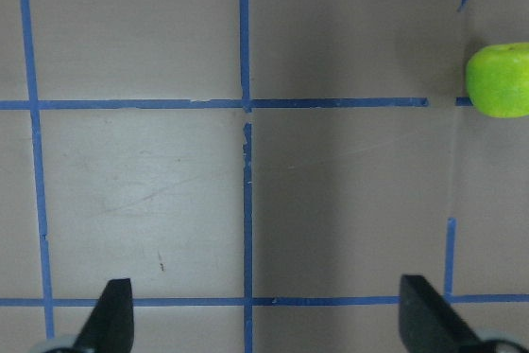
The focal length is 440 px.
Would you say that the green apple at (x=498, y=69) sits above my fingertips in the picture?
yes
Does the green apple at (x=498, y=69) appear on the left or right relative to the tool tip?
right
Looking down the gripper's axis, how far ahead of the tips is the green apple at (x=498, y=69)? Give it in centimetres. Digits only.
28.3
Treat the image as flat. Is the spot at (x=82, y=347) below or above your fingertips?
below
